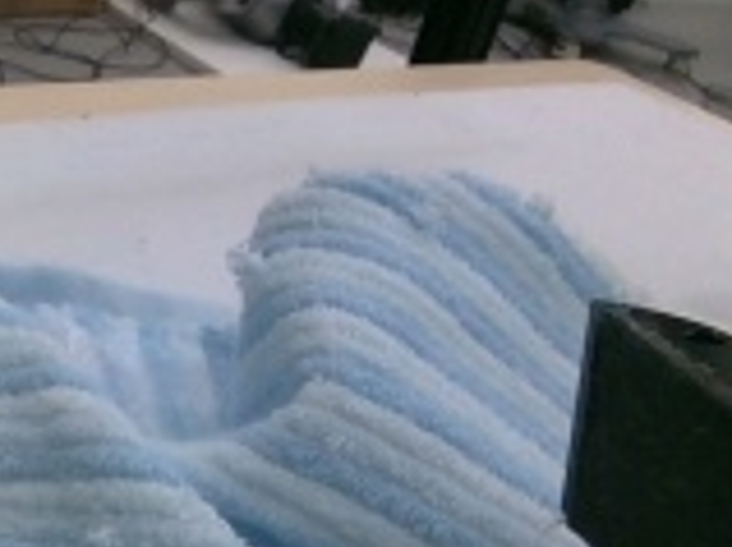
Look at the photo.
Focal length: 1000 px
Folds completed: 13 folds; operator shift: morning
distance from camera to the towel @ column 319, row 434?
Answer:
192 millimeters
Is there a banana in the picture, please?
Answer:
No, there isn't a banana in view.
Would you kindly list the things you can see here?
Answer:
Striped cloth, white tabletop, dark gripper part, cables, dark background objects
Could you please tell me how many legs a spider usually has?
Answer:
A spider usually has eight legs.
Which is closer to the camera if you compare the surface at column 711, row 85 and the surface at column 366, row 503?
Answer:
The surface at column 366, row 503
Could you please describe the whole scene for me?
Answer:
A soft, fluffy blue cloth with raised stripes lies bunched up on a white surface with a light tan edge. A dark, blocky gripper part comes in from the right. Behind the surface, some dark objects and thin cables are visible and blurry.
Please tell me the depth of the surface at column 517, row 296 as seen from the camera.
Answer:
236 millimeters
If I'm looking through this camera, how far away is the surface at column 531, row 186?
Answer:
472 millimeters
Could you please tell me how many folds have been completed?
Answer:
13 folds
